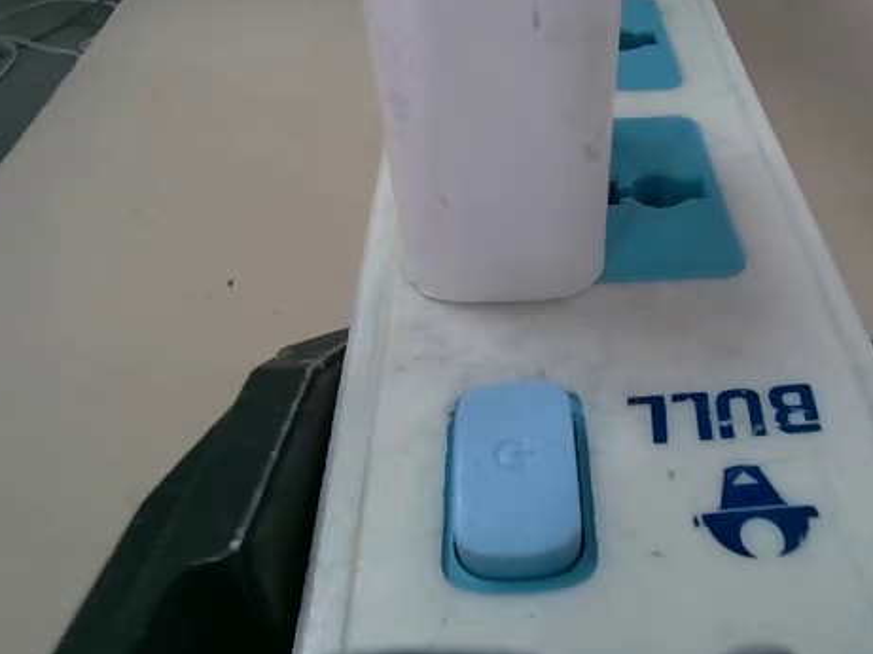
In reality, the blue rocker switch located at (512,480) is 0.4in wide.
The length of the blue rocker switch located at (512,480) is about 0.7in.
